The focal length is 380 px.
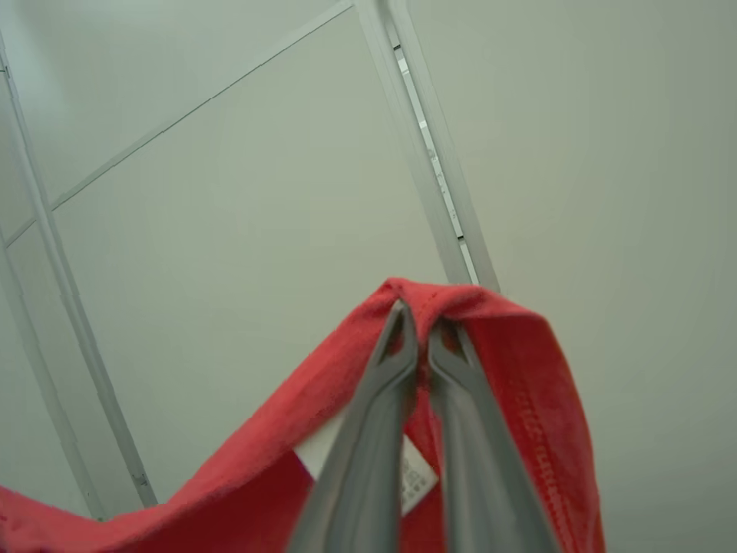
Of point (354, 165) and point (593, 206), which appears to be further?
point (354, 165)

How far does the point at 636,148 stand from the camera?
406 millimetres

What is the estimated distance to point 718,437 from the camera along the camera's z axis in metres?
0.417

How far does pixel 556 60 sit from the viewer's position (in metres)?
0.424

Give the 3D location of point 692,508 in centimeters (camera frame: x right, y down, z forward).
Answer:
(42.7, 30.8, 44.4)

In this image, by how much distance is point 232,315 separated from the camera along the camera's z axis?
72.0cm

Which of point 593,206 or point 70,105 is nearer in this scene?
point 593,206

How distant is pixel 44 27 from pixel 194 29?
410 mm

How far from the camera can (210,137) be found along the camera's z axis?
0.671 m

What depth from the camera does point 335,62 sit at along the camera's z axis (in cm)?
56.4

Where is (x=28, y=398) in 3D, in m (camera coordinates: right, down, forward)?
(-0.775, 0.278, 0.907)

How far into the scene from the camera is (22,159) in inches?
34.12

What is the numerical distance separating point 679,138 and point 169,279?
0.845m

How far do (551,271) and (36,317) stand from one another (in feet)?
3.690

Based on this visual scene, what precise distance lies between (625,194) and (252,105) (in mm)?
568

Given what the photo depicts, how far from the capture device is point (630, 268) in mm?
430

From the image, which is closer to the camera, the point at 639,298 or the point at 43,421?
the point at 639,298

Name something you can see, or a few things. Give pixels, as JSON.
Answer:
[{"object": "white label", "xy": [416, 476]}]
